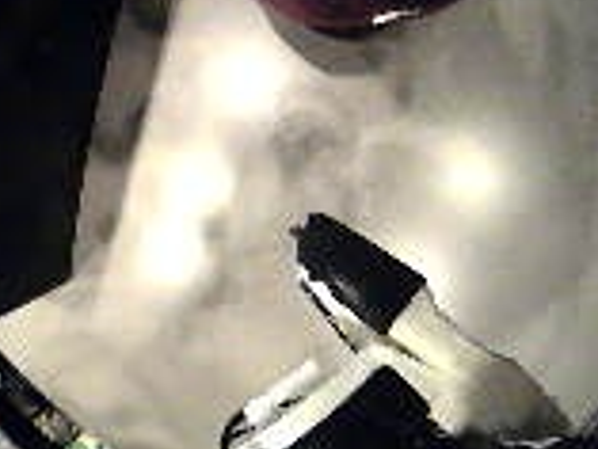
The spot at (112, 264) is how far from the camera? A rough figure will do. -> approx. 18 centimeters
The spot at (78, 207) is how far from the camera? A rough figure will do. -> approx. 17 centimeters
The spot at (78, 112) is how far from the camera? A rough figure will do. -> approx. 13 centimeters
